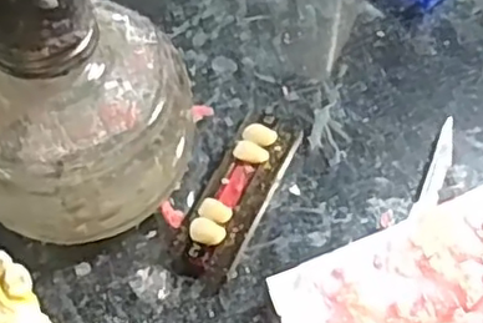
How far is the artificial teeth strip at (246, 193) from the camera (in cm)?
25.6
